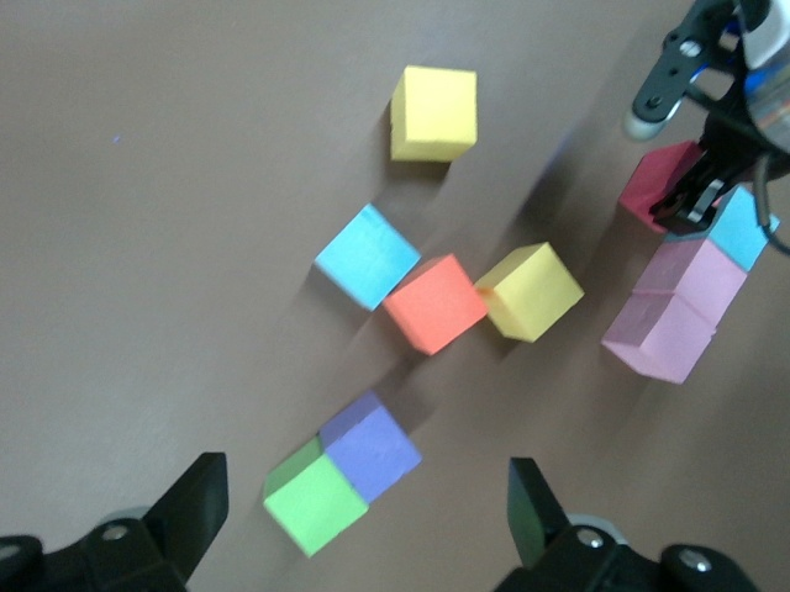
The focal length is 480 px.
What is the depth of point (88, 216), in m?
0.393
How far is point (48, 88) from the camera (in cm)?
38.5
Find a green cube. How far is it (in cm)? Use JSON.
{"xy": [314, 502], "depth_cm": 37.7}
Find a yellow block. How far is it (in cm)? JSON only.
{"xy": [435, 99], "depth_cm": 38.7}
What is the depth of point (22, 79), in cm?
38.1
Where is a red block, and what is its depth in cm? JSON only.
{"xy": [435, 305], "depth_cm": 39.4}
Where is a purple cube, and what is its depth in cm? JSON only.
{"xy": [368, 447], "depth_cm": 38.5}
